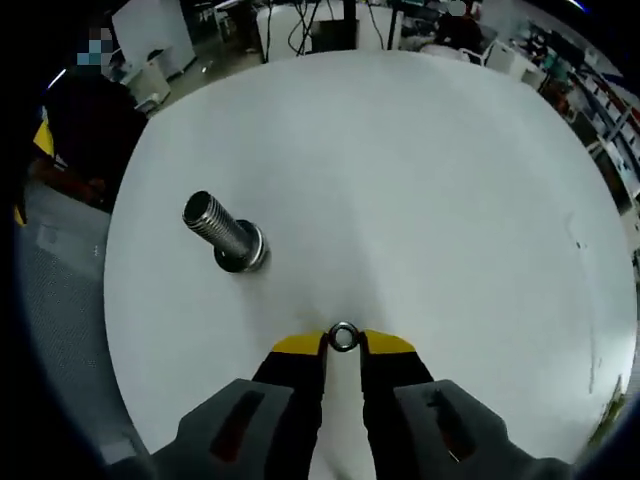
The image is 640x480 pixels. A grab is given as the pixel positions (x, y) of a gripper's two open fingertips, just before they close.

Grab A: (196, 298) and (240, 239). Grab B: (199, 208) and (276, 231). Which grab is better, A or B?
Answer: B

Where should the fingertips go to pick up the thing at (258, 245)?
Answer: [[204, 265], [249, 207]]

